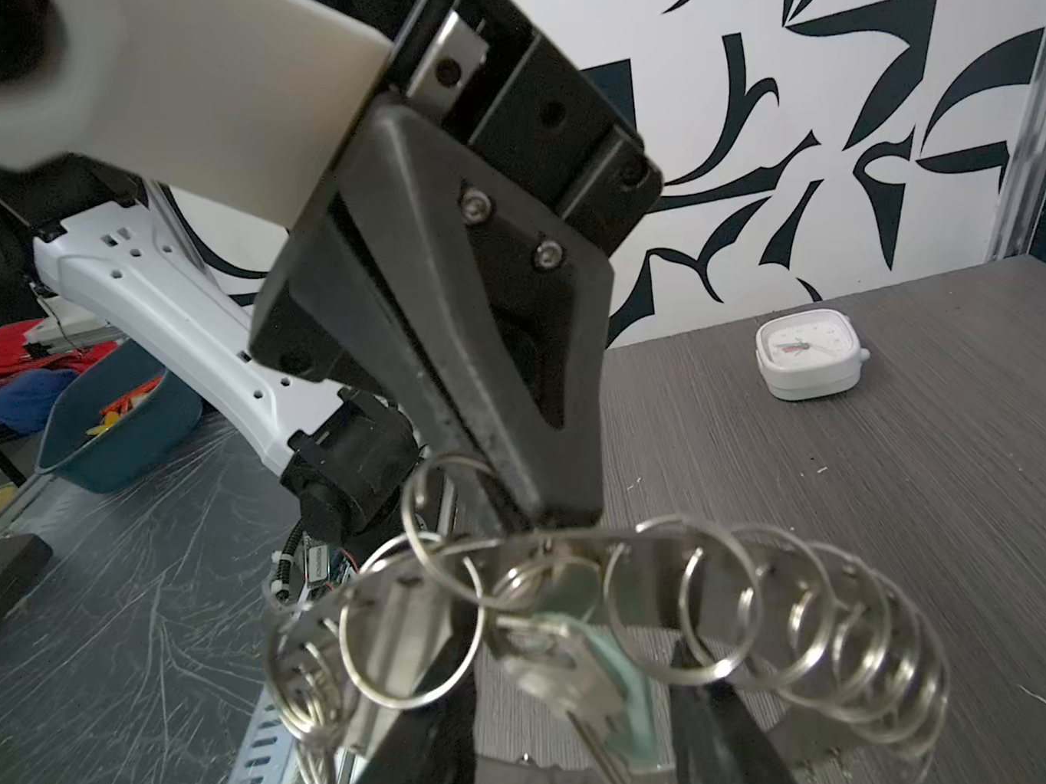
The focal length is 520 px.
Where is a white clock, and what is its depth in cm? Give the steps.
Position in the image: (810, 354)
Edges: (759, 367), (860, 342)
Size in pixels = √((860 - 759)² + (367 - 342)²) = 104 px
Real size ≈ 9.6 cm
Distance = focal length × real size / size in pixels = 520 × 9.6 / 104 = 48.0 cm
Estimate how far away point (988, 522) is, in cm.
38.0
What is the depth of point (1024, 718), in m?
0.289
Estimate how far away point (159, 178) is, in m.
0.108
